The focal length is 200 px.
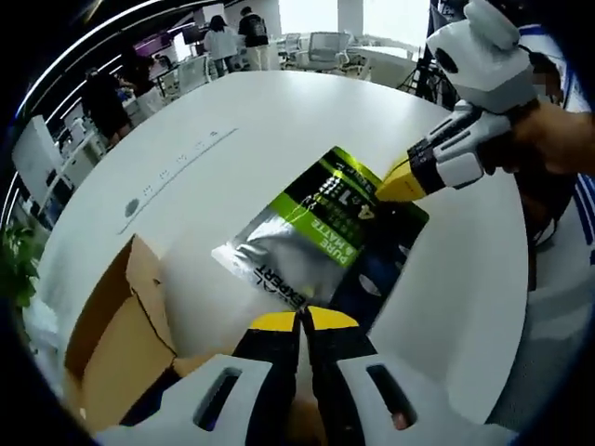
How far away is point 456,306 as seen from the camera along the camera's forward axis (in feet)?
0.453

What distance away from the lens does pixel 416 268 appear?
0.167 meters

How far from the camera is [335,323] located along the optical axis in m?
0.086

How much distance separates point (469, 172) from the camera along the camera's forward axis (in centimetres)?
9.0

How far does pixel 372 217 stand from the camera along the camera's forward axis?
163mm

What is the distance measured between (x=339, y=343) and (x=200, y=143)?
0.389 metres

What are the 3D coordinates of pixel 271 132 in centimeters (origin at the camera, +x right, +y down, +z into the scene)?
(-5.8, -15.4, 31.2)

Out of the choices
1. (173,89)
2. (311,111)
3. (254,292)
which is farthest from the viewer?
(173,89)

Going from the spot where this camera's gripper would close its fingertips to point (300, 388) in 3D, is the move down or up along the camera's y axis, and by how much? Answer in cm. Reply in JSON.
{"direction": "down", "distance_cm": 8.5}

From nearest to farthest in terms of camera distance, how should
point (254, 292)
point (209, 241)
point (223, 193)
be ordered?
point (254, 292) → point (209, 241) → point (223, 193)

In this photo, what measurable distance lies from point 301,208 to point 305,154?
14.5 centimetres

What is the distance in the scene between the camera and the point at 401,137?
0.290 metres

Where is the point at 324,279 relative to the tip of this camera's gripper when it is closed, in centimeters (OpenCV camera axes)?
(1.8, -0.8, 1.4)

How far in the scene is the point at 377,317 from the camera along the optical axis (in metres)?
0.146

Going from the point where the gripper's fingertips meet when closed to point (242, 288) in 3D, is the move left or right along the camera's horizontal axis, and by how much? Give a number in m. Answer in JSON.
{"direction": "left", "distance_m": 0.055}

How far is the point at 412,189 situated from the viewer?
133 mm

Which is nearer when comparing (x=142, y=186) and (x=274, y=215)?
(x=274, y=215)

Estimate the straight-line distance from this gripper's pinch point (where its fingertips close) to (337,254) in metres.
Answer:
0.044

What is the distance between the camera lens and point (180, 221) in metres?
0.218

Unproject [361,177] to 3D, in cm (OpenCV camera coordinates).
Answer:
(5.3, -4.1, 17.5)

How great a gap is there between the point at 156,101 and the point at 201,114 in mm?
2407

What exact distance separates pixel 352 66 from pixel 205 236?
13.791 ft

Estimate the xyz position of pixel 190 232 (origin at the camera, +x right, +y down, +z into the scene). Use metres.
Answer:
(-0.137, 0.014, 0.208)

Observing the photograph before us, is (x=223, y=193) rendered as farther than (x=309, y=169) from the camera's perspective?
Yes

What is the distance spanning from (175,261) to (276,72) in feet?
2.481

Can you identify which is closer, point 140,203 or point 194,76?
point 140,203

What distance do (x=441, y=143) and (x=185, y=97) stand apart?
2.959ft
